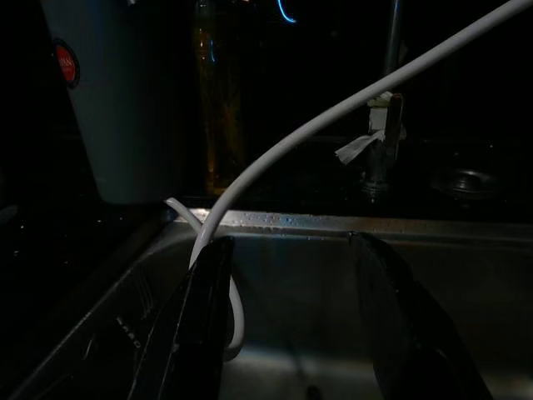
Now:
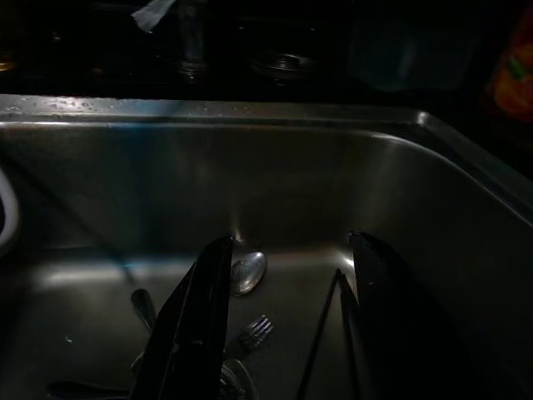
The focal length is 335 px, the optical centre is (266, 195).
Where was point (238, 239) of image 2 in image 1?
hidden
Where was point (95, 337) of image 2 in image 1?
out of view
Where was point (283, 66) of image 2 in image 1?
[464, 186]
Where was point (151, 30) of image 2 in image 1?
[349, 163]
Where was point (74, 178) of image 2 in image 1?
[272, 278]
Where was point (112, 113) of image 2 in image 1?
[310, 228]
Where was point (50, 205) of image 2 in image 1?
[249, 297]
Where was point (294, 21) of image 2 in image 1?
[472, 141]
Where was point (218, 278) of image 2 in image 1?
on the gripper
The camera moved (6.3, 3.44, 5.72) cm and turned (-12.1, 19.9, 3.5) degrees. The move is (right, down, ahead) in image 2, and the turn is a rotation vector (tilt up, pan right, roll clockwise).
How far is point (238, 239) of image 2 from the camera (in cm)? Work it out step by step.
Match in image 1: hidden, so can't triangulate
Depth ≈ 41.2 cm
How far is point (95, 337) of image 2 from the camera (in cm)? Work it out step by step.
Match in image 1: out of view, so can't triangulate
Depth ≈ 33.9 cm
